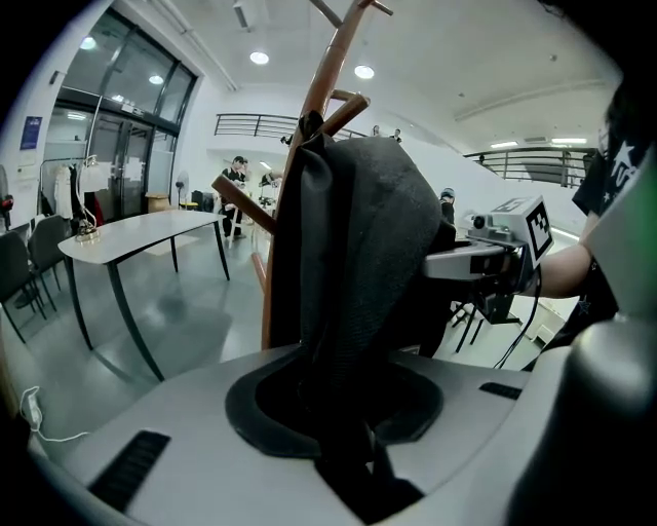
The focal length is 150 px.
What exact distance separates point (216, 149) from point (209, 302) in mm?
5319

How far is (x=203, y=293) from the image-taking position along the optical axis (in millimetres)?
1268

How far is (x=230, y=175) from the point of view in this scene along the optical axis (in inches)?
89.58

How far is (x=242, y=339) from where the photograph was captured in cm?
97.6

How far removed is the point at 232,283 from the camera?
1.565 metres

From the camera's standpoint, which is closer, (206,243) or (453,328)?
(453,328)

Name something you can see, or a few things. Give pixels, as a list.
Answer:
- rack [309,114]
- backpack [359,237]

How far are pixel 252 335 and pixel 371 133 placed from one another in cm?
602.5

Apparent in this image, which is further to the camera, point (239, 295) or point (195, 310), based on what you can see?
point (239, 295)

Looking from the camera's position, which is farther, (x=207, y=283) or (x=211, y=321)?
(x=207, y=283)

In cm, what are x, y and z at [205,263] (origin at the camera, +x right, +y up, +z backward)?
(-165.2, -0.7, -177.5)

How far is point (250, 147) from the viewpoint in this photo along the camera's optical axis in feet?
12.557

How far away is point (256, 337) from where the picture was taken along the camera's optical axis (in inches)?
40.75

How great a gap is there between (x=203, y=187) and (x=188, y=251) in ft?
11.230

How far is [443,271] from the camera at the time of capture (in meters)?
0.134

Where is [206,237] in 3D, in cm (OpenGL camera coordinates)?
(-247.7, 51.5, -267.0)

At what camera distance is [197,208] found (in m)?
3.472

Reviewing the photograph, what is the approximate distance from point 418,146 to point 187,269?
649.2 centimetres
